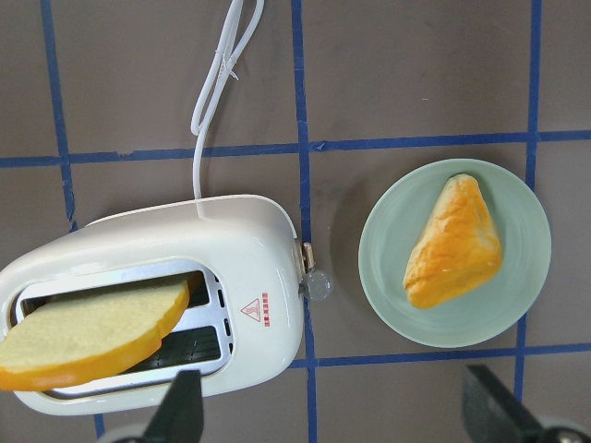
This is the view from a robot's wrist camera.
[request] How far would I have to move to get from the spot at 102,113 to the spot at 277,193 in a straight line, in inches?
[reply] around 7.6 inches
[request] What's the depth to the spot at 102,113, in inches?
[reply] around 16.9 inches
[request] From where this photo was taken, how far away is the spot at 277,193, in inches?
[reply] around 17.6 inches
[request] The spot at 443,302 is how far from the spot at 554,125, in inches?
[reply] around 8.6 inches
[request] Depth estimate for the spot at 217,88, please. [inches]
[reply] around 16.5 inches
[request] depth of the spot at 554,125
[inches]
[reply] around 17.4 inches
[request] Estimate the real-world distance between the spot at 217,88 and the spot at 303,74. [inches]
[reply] around 3.4 inches
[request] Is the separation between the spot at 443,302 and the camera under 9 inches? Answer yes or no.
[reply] no
